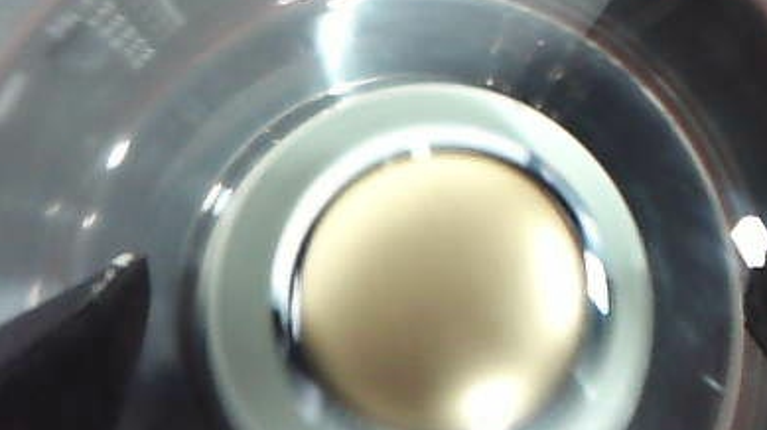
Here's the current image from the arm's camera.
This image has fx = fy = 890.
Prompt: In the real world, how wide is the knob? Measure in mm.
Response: 41

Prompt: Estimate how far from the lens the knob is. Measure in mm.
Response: 124

